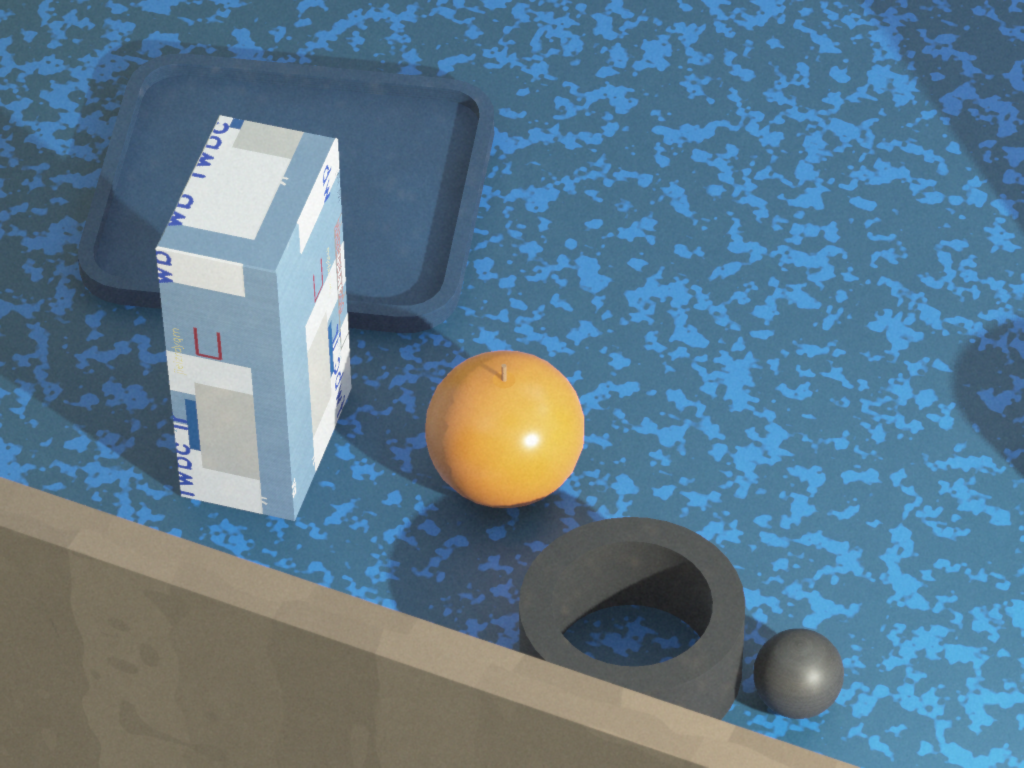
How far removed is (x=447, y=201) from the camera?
2.229 m

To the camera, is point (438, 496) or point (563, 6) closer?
point (438, 496)

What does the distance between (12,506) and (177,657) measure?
0.259 feet

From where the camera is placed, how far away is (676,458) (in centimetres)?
211.0

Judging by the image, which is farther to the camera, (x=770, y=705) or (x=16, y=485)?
(x=770, y=705)

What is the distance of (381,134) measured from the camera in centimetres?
226.3

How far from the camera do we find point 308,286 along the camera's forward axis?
2.015m

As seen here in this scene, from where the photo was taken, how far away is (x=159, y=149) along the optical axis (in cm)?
225.7

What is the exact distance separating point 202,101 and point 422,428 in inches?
10.42

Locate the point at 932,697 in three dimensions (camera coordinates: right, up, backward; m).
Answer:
(0.200, -0.149, -2.007)

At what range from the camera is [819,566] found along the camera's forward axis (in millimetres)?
2062

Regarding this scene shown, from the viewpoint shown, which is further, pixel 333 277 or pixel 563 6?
pixel 563 6

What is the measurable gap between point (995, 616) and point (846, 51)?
401mm

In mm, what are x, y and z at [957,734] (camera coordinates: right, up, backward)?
(211, -166, -1992)

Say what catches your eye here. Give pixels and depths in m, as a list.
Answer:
- ball [798, 673]: 1.969 m
- box [256, 316]: 1.979 m

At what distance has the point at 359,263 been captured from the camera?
86.57 inches

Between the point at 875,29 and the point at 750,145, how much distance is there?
11.5 centimetres

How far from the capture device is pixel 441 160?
2.249 meters
